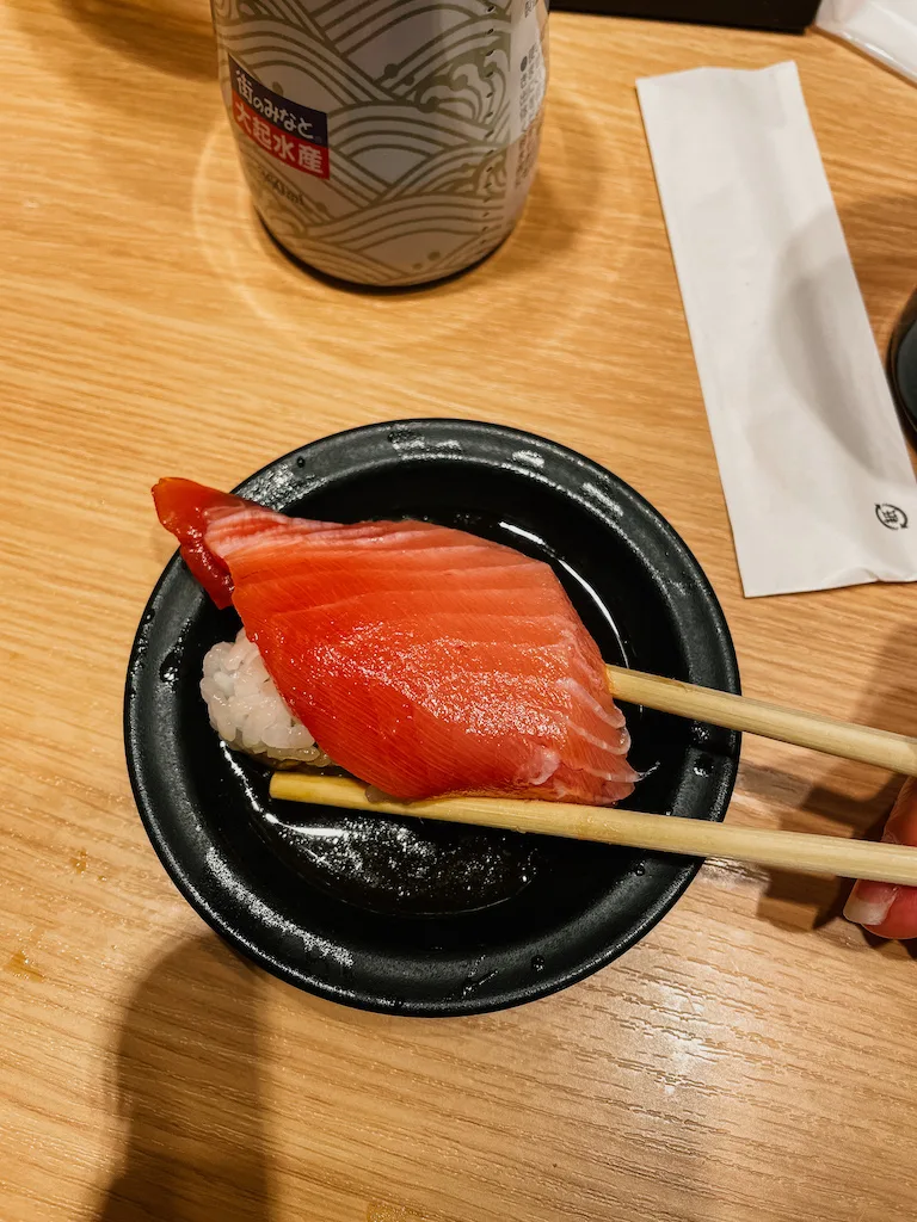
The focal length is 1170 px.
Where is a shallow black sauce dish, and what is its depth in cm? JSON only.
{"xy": [413, 870], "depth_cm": 19.1}
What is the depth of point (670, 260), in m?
0.252
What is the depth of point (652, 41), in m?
0.275
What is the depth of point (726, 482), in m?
0.227
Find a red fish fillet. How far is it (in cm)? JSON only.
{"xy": [413, 648], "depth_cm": 17.8}
